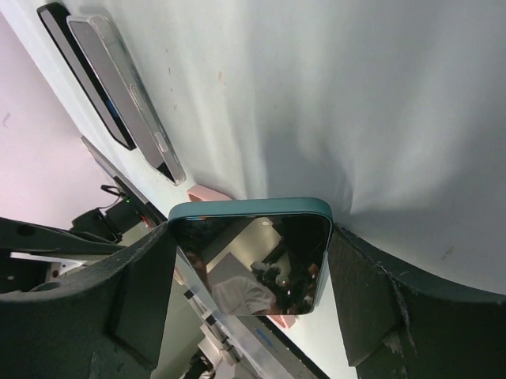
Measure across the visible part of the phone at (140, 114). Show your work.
True size ≈ 14.3 cm
Edges: (87, 17), (178, 184)
Size in pixels = √((178 − 87)² + (184 − 17)²) = 190 px
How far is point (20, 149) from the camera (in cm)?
74.3
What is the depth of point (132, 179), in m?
0.576
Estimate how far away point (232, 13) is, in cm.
11.7
